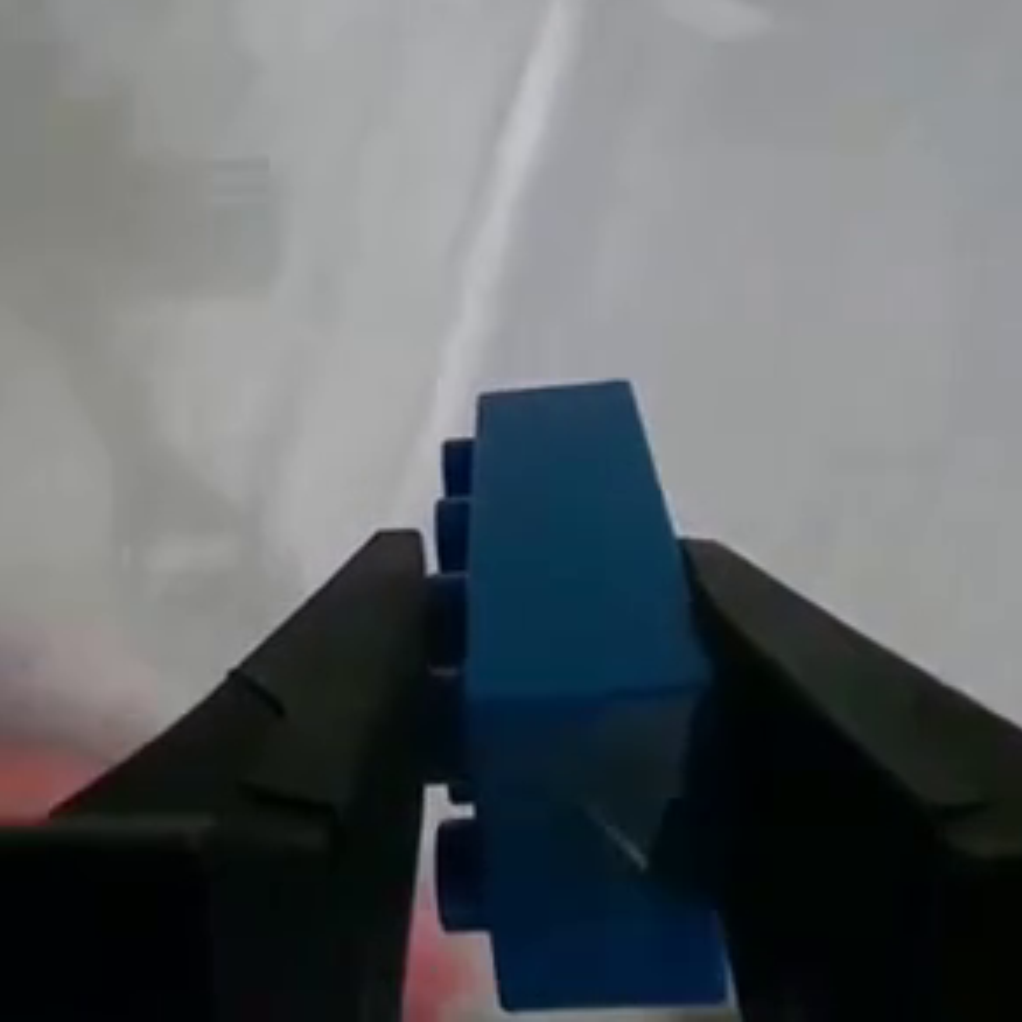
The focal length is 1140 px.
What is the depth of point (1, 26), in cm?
24.2
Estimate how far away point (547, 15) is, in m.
0.28
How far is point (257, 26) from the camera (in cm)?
25.8
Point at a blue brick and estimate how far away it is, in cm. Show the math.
Location: (561, 642)
Opposite edges: (459, 705), (704, 689)
Span in the image = √((704 − 459)² + (705 − 689)²) = 246 px
Real span ≈ 1.7 cm
Depth = focal length × real span / span in the image = 1140 × 1.7 / 246 = 7.9 cm
